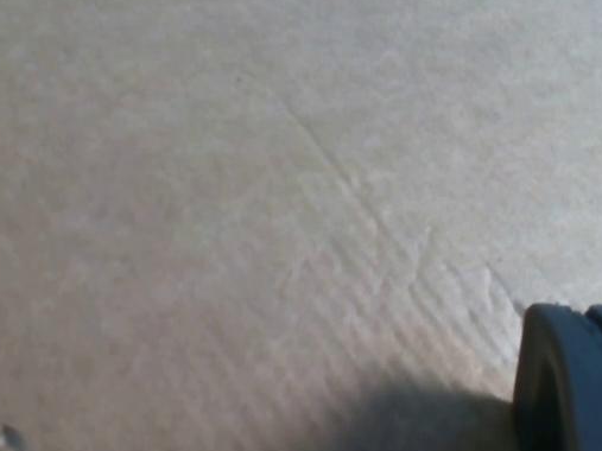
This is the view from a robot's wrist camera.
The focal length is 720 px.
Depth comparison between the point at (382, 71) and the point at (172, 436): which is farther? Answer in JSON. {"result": "point at (382, 71)"}
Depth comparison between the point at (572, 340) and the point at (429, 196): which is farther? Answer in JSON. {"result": "point at (429, 196)"}
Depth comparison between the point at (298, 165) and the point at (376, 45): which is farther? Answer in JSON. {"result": "point at (376, 45)"}
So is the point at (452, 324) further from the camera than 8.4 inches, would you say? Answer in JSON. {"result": false}
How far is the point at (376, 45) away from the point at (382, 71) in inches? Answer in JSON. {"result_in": 0.3}
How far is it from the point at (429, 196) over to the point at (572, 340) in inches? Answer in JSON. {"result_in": 1.7}
